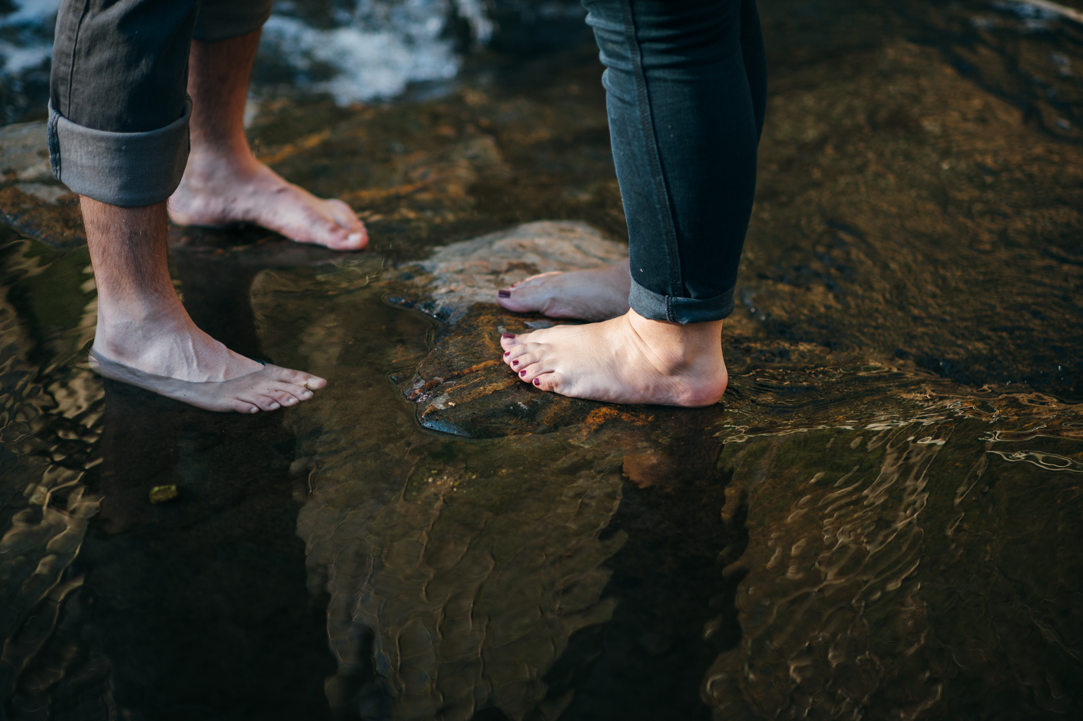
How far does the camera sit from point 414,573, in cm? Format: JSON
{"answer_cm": 93.2}
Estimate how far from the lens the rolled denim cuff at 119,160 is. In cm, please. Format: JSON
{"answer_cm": 104.2}
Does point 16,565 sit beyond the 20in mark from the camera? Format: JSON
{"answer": true}
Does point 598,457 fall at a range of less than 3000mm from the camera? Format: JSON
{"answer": true}
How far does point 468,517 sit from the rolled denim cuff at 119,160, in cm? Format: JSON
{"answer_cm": 53.8}
